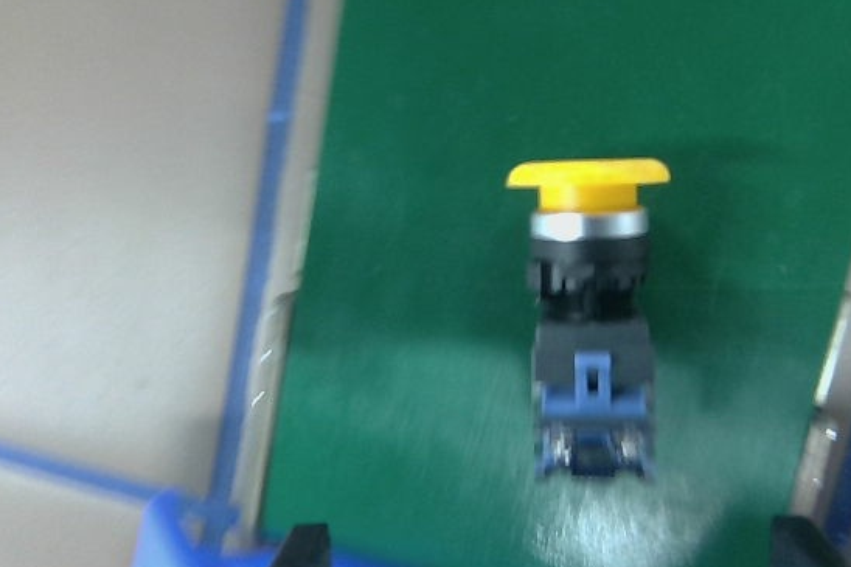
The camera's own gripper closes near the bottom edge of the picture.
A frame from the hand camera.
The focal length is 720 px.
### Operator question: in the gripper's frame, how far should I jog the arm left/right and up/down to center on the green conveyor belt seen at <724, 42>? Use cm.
6.8 cm right, 13.0 cm up

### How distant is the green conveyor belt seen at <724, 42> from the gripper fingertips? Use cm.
17.6 cm

